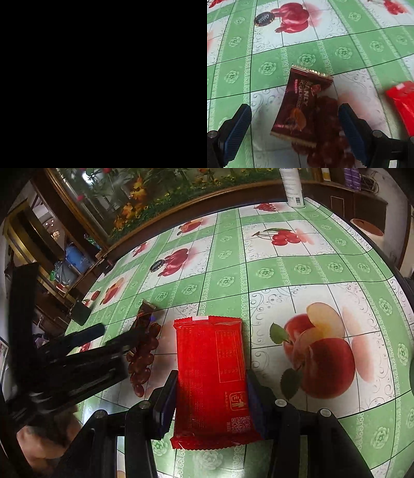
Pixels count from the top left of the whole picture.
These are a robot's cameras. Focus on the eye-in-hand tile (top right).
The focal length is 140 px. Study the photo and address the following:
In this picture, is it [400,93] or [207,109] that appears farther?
[207,109]

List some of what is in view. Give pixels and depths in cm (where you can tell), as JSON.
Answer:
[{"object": "small dark oval wrapper", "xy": [264, 18], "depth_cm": 21.2}, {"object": "dark brown snack packet", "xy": [301, 108]}]

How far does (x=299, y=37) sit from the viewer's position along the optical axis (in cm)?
19.0

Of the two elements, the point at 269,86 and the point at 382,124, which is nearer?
the point at 382,124

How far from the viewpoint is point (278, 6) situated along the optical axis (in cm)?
23.1

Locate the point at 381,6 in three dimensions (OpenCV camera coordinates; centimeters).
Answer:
(14.3, -14.4, 22.0)

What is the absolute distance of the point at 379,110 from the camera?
137 mm

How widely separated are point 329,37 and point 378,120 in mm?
123

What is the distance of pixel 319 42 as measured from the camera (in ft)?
0.603

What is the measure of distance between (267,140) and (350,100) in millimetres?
94

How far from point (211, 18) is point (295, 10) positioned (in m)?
0.206

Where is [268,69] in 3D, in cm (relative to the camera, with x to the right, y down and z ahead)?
(-5.1, -1.7, 16.7)

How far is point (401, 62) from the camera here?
0.532 ft

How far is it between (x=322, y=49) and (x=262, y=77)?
0.084m

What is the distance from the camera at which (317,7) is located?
0.221m

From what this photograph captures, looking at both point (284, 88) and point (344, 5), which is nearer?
point (284, 88)

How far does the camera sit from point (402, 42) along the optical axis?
0.582 ft

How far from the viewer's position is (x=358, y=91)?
5.87 inches
